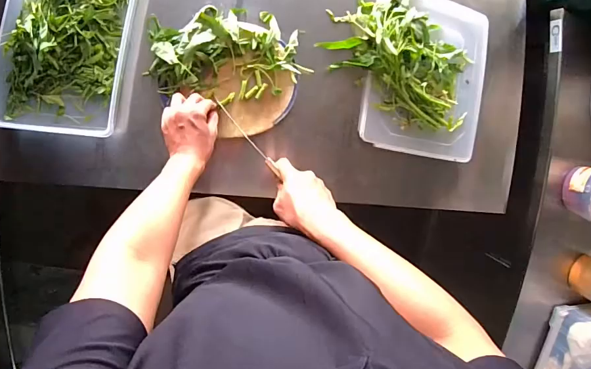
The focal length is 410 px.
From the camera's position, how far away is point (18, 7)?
60.4 centimetres

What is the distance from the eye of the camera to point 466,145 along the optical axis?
843mm

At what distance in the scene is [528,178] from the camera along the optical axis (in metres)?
0.937

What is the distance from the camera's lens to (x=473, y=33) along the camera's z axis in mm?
804

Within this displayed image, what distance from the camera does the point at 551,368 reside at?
2.958 ft

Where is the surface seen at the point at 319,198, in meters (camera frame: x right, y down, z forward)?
(0.037, 0.022, 0.621)

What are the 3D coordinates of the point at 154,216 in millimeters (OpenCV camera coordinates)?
(-170, 37, 464)

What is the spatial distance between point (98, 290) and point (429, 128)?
70.3 centimetres

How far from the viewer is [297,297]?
1.188 feet

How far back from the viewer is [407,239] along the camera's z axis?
166.8 centimetres

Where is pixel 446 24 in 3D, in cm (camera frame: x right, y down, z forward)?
(32.6, -35.0, 78.4)

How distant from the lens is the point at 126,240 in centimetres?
41.5

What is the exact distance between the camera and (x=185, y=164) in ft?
2.002
